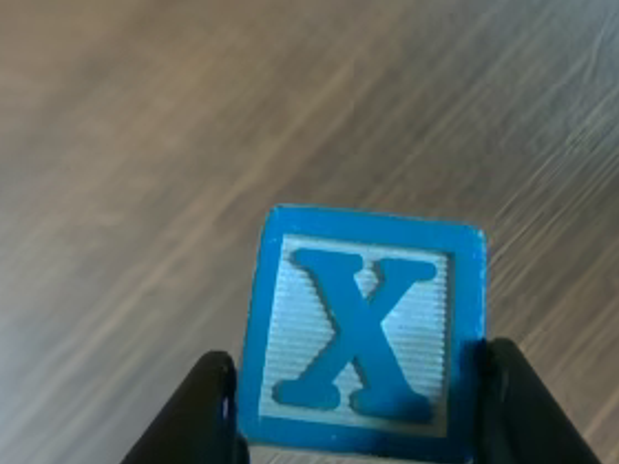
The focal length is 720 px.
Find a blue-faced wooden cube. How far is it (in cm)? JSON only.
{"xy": [365, 328], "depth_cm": 9.4}
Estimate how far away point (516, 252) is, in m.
0.214
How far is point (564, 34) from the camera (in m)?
0.214
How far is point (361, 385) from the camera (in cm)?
9.1
